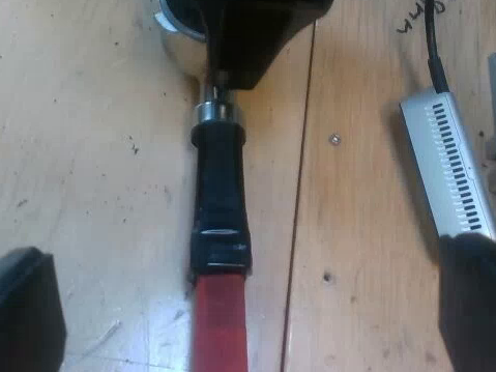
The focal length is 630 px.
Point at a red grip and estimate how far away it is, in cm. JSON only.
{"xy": [222, 333], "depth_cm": 25.2}
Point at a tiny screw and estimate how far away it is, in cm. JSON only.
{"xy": [334, 138], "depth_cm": 32.1}
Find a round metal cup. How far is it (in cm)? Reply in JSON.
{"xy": [174, 17], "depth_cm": 29.2}
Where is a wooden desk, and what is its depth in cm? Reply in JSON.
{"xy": [17, 84], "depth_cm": 31.0}
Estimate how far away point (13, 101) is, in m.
0.306
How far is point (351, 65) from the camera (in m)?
0.343
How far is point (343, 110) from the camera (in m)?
0.329
